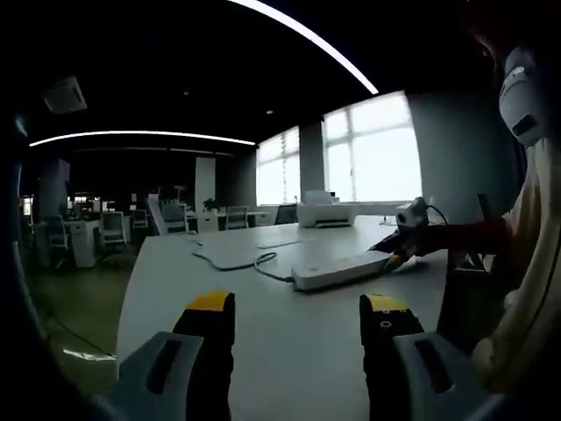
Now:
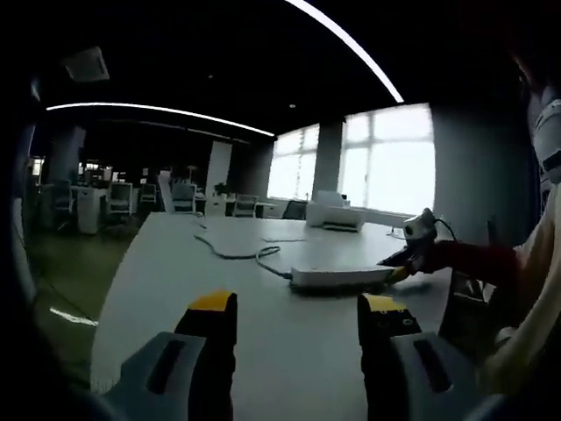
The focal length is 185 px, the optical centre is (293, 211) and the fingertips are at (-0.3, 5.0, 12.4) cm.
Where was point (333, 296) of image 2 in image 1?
[332, 290]
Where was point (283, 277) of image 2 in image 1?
[284, 281]
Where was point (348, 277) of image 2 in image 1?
[347, 273]
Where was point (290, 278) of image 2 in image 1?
[291, 281]
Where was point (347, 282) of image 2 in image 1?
[346, 278]
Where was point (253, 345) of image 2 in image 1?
[254, 349]
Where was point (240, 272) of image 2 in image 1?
[241, 281]
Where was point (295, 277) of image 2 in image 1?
[296, 279]
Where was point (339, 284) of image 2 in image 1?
[339, 280]
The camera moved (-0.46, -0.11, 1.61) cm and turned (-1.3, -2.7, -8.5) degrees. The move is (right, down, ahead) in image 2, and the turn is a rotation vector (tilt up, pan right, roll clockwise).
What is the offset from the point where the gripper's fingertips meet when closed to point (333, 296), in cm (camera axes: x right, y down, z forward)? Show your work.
Same point in image 1: (332, 290)
Lens distortion: small
Without the rotation = (332, 290) rotated by (1.3, 2.7, 8.5) degrees = (329, 291)
Disparity in y = 291 - 296 = -5 px, too small to triangulate
Estimated depth ≈ 29.1 cm
Right of the camera ≈ 7.0 cm
Down from the camera ≈ 14.8 cm
Offset = (right, down, depth) - fingertips = (7.0, 14.8, 29.1) - (-0.3, 5.0, 12.4) = (7.3, 9.8, 16.7) cm
If I closed now, would that point be between the fingertips? no
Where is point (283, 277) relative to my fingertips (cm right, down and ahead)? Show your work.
Same point in image 1: (284, 281)
Lens distortion: small
Without the rotation = (284, 281) rotated by (1.3, 2.7, 8.5) degrees = (283, 275)
Disparity in y = 275 - 277 = -2 px, too small to triangulate
Estimated depth ≈ 34.9 cm
Right of the camera ≈ -1.9 cm
Down from the camera ≈ 13.1 cm
Offset = (right, down, depth) - fingertips = (-1.9, 13.1, 34.9) - (-0.3, 5.0, 12.4) = (-1.6, 8.1, 22.5) cm
If I closed now, would that point be between the fingertips? no
